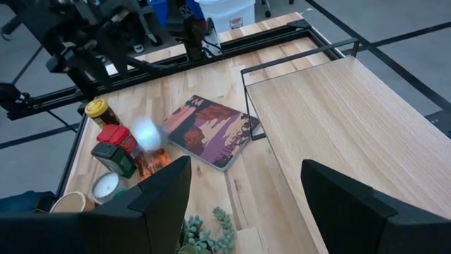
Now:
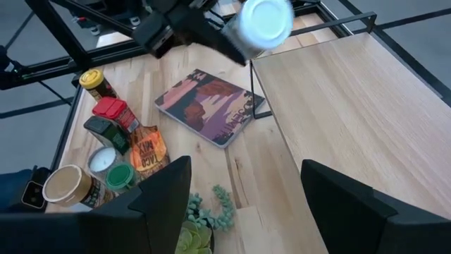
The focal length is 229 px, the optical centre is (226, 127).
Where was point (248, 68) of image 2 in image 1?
[243, 92]
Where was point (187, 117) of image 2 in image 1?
[187, 142]
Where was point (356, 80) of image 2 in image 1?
[343, 101]
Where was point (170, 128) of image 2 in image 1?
[171, 152]
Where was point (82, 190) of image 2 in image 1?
hidden
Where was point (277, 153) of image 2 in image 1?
[276, 173]
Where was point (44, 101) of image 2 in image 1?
[51, 128]
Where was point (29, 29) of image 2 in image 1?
[38, 61]
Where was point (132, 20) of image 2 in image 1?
[135, 47]
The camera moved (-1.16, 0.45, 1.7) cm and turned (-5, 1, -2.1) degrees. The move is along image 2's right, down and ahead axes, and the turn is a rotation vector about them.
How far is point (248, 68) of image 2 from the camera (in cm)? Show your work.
In image 1: (243, 92)
Lens distortion: small
With the camera's turn undone = (243, 92) rotated by (5, -1, 2.1) degrees = (241, 72)
Shift in x = 241 - 248 = -7 px, too small to triangulate
Estimated depth ~ 58.4 cm
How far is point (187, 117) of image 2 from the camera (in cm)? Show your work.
In image 1: (187, 142)
Lens distortion: small
With the camera's turn undone = (187, 142) rotated by (5, -1, 2.1) degrees = (183, 120)
Shift in x = 183 - 187 = -4 px, too small to triangulate
Estimated depth ~ 50.9 cm
